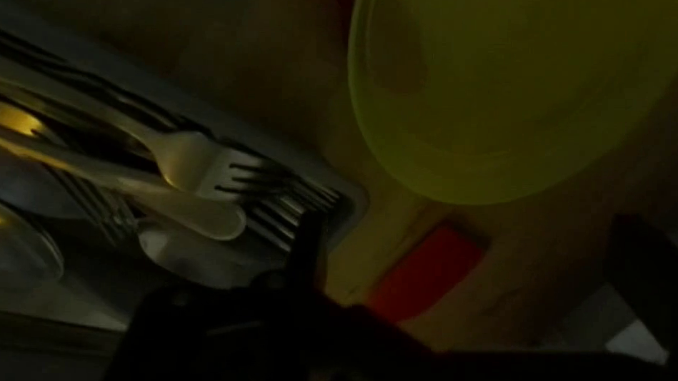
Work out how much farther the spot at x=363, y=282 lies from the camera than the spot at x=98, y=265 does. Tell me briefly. About 3 in.
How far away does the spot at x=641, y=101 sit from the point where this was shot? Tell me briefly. Close to 12 in.
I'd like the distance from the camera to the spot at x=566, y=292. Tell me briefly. Depth: 16 in.
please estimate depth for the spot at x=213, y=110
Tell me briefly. About 8 in from the camera.
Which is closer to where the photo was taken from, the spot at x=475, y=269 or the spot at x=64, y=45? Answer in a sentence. It's the spot at x=64, y=45.
